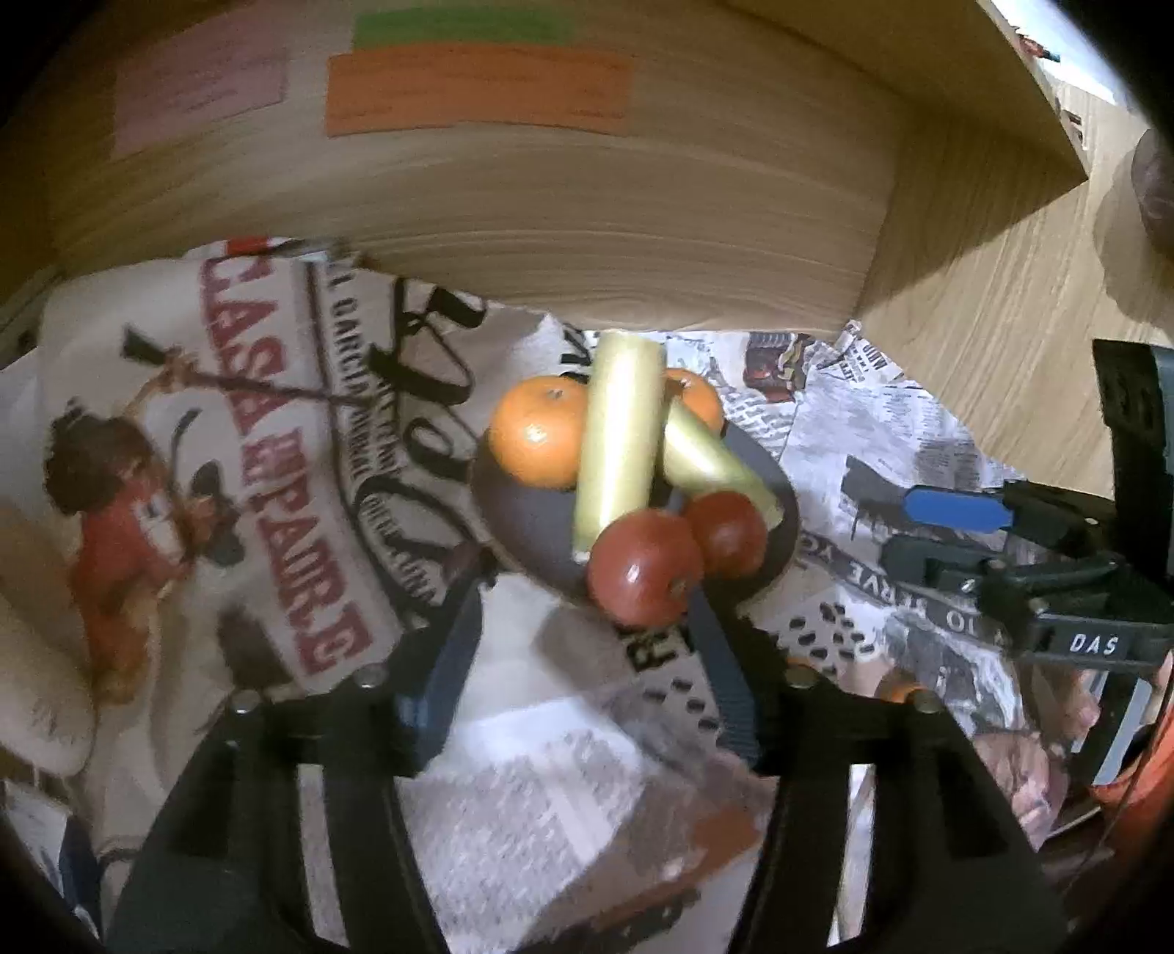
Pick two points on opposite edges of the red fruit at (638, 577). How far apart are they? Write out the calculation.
True span ≈ 4.9 cm
Edge pixels: (616, 622), (672, 513)
Apparent span = sqrt((672 - 616)^2 + (622 - 513)^2) = 123 px
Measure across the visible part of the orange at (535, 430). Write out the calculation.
True span ≈ 6.1 cm
Edge pixels: (528, 485), (543, 376)
Apparent span = sqrt((543 - 528)^2 + (485 - 376)^2) = 110 px
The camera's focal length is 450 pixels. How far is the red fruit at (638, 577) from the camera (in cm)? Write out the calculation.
Depth = focal length * true span / apparent span = 450 * 4.9 / 123 = 17.9 cm
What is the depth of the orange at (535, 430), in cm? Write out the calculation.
Depth = focal length * true span / apparent span = 450 * 6.1 / 110 = 25.0 cm
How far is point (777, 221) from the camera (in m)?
0.338
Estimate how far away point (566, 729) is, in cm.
16.7
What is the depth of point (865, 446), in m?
0.351
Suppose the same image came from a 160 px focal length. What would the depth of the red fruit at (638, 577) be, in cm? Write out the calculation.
Depth = focal length * true span / apparent span = 160 * 4.9 / 123 = 6.4 cm
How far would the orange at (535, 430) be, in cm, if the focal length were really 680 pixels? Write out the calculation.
Depth = focal length * true span / apparent span = 680 * 6.1 / 110 = 37.7 cm
